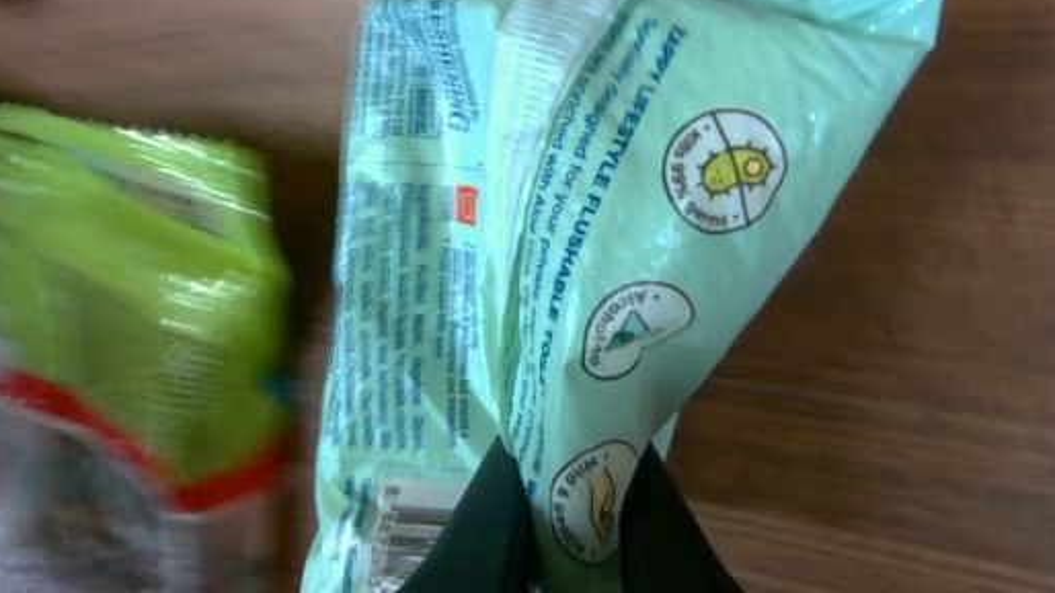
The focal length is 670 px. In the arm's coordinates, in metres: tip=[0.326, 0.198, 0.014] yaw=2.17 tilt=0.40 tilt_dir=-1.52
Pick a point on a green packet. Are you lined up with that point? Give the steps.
Green packet: at (614, 120)
Going straight down, the gripper lands at: (630, 382)
Error right in the picture ≈ 0.007 m, after correcting for the viewing angle (in raw pixels, the point is left of the landing spot)
Error up in the picture ≈ 0.050 m
Picture right, in the arm's axes = (cos(yaw), sin(yaw)) = (cos(2.17), sin(2.17)) = (-0.564, 0.826)
Picture up, in the arm's axes = (-sin(yaw), cos(yaw)) = (-0.826, -0.564)
Move = error right × picture right + error up × picture up = 0.007 × (-0.564, 0.826) + 0.050 × (-0.826, -0.564) = (-0.045, -0.022) m
Goal = tip + move = (0.326, 0.198) + (-0.045, -0.022) = (0.281, 0.176) m
Length of the move = √((-0.045)² + (-0.022)²) = 0.050 m
Lined up (within 0.02 m)? 0.050 ≥ 0.02, so no
